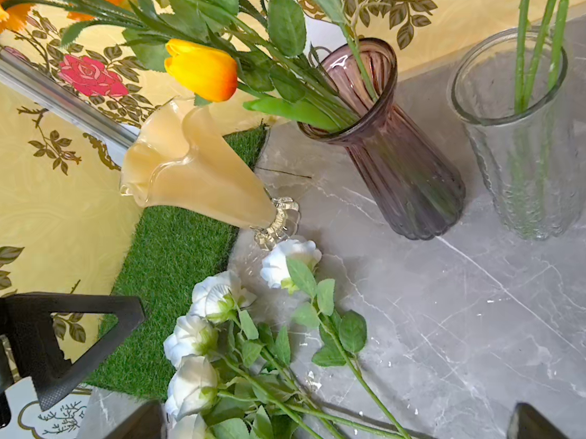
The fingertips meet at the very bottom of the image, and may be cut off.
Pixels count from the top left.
Input: How far forward, along the gripper's axis, is the flower at <204, 68> from the tips of the jaws? Report lengths in millimetres. A rough figure will do. Answer in JSON.
Output: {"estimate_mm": 174}
Input: How far forward must the end effector still travel before its fingertips come level with the purple vase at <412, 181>? Report lengths in millimetres. A rough figure will do. Answer in JSON.
Output: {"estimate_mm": 267}
Input: Where is the flower at <204, 68> left-right relative to the gripper fingers, and how far? Report lengths in millimetres. A rough figure will do. Answer in JSON. Positive means right.
Output: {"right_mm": -80}
Input: Measure the sideways offset of the purple vase from the jaws. Report lengths in millimetres. A rough figure will do. Answer in JSON. Positive means right.
Output: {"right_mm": 78}
